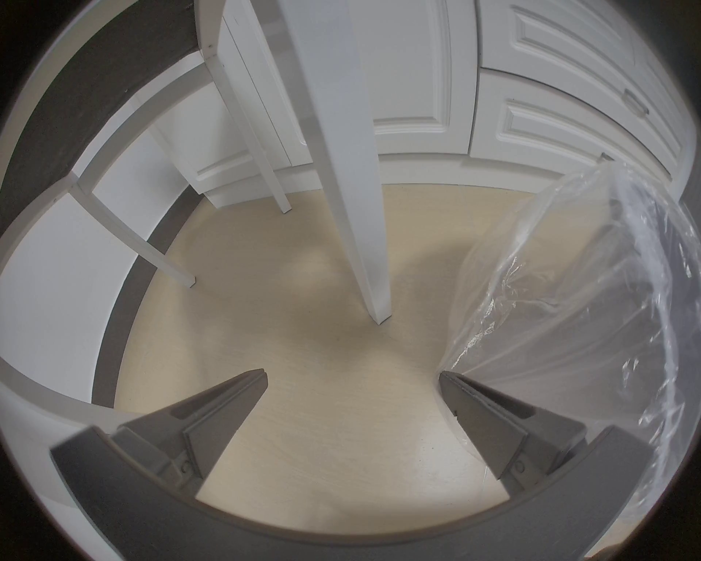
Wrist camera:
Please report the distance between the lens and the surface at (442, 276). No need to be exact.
approximately 29 cm
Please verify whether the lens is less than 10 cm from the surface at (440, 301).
no
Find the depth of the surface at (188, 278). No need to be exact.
approximately 40 cm
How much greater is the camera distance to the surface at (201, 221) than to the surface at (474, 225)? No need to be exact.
approximately 25 cm
